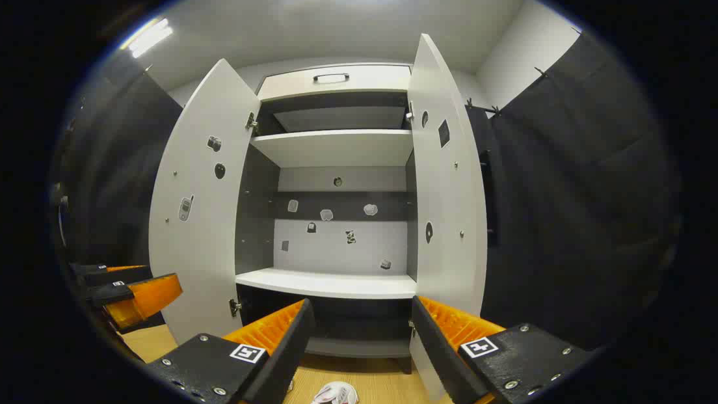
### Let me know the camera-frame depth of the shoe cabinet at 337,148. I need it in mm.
About 632 mm

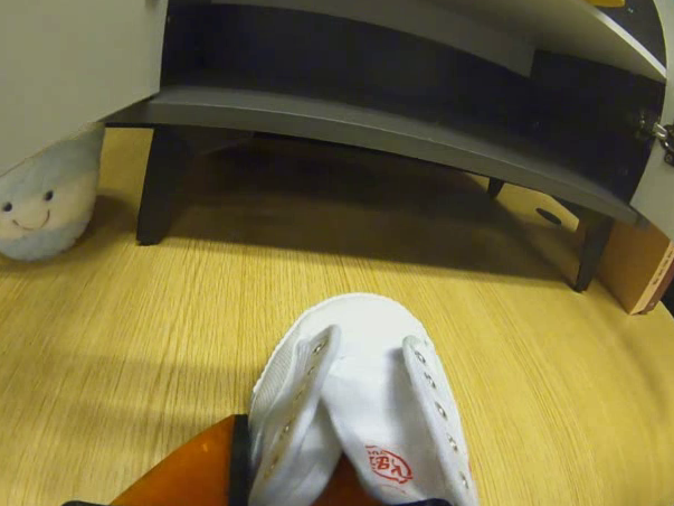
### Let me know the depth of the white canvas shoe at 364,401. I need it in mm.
About 124 mm

